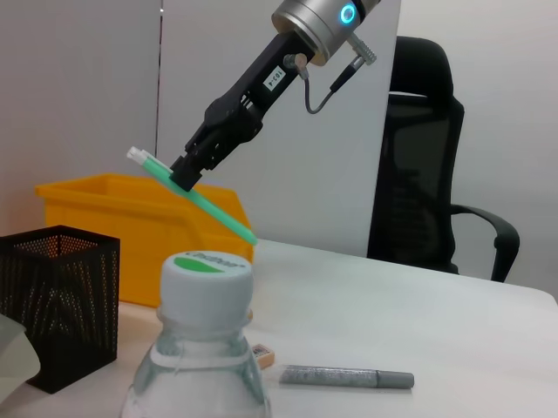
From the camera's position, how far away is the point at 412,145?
186.7cm

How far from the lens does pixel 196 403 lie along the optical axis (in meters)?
0.18

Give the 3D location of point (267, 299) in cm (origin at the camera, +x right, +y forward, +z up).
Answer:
(-0.6, 63.9, -10.6)

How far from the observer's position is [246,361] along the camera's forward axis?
19.1cm

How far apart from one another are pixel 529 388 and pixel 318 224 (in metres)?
0.48

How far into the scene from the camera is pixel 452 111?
184.4 cm

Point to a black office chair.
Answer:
[423,158]

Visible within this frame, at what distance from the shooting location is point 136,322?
0.54m

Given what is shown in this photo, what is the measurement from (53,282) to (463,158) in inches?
89.75

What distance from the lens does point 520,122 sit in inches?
91.61

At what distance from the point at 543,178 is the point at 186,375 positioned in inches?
98.74

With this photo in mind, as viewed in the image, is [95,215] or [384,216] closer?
[95,215]

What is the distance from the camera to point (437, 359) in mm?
523

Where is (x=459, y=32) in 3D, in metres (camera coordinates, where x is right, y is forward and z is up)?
(0.801, 2.294, 0.766)

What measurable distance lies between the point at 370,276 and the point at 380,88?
1.003ft

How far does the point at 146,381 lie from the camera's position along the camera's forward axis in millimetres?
184

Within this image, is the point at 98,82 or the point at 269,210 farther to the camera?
the point at 269,210

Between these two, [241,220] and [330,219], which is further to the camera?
[330,219]
